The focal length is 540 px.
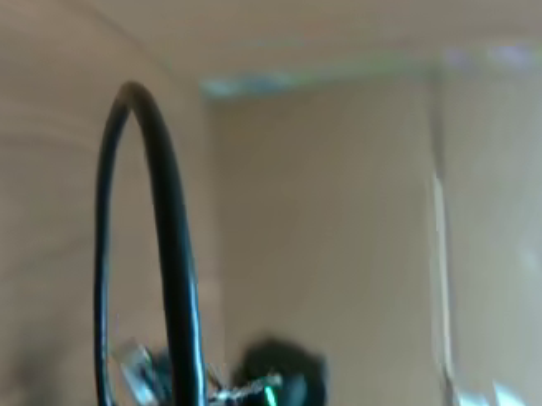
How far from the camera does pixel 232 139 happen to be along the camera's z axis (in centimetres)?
111.3

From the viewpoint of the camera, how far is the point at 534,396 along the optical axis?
107.1cm

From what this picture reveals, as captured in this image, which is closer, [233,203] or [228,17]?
[228,17]

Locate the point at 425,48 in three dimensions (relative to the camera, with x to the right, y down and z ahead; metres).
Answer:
(0.271, -0.275, 1.023)

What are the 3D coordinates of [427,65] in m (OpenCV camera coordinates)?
(0.289, -0.259, 1.079)

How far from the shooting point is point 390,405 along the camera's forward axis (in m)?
1.098

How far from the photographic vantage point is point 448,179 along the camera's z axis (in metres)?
1.082

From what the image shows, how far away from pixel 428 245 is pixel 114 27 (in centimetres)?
71.4

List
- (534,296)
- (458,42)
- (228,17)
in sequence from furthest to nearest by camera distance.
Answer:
1. (534,296)
2. (458,42)
3. (228,17)

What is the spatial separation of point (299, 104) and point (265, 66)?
122mm

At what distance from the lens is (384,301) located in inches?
43.27

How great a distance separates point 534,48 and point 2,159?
977mm

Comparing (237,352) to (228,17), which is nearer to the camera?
(228,17)

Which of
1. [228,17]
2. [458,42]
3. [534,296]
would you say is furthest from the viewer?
[534,296]

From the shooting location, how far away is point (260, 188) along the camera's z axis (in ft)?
3.653

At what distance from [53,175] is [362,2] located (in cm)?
47.9

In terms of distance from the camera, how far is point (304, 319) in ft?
3.642

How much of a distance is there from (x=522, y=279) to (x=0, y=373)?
0.965 metres

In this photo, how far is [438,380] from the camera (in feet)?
3.574

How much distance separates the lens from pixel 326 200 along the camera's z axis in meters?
1.105

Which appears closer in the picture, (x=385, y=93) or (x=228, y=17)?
(x=228, y=17)

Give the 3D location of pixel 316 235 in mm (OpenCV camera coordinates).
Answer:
(88, 67, 1108)

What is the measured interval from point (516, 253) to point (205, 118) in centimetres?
65.5
